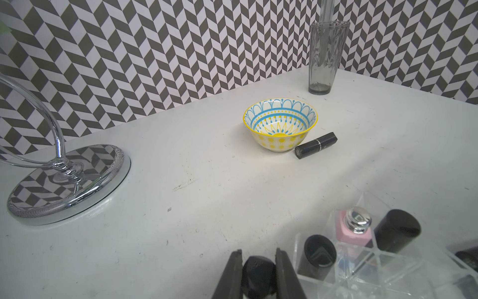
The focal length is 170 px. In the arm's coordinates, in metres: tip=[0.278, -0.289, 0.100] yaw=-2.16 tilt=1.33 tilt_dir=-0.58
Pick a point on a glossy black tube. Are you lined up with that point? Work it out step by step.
Glossy black tube: at (259, 274)
Spot straight below the gripper: (260, 298)
Offset right in the image ≈ 0.003 m
Offset up in the image ≈ -0.014 m, after correcting for the viewing angle (in raw pixels, the point is above the landing spot)
Image right, in the arm's axes = (cos(yaw), sin(yaw)) = (cos(-2.16), sin(-2.16)) = (-0.556, -0.831)
Image up, in the arm's axes = (-sin(yaw), cos(yaw)) = (0.831, -0.556)
Move = offset right · image right + offset up · image up = 0.003 · (-0.556, -0.831) + (-0.014) · (0.831, -0.556) = (-0.013, 0.005) m
Goal = tip + move = (0.278, -0.289) + (-0.013, 0.005) = (0.265, -0.284) m
Length of the move = √((-0.013)² + 0.005²) = 0.014 m
Lined up (within 0.02 m)? 0.014 < 0.02, so yes
